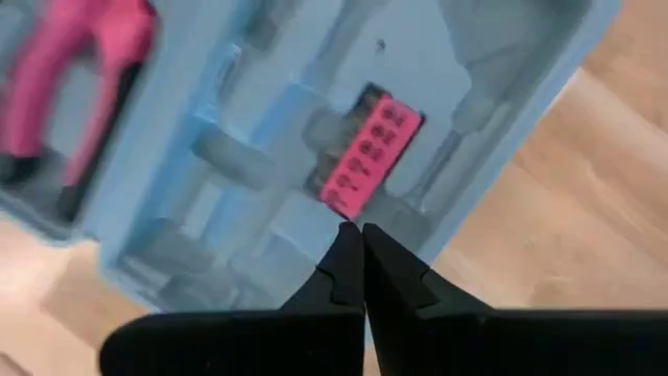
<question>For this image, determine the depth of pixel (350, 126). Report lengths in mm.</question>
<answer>Its depth is about 134 millimeters.</answer>
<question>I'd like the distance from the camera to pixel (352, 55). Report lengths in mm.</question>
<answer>Maybe 127 millimeters.</answer>
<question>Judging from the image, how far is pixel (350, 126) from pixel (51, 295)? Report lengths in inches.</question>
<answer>Close to 7.4 inches.</answer>
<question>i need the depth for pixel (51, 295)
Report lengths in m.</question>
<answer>0.184 meters from the camera.</answer>
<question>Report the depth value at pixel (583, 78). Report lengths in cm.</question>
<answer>Looks like 13.2 centimeters.</answer>
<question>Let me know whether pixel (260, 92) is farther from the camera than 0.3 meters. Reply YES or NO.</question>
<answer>NO.</answer>
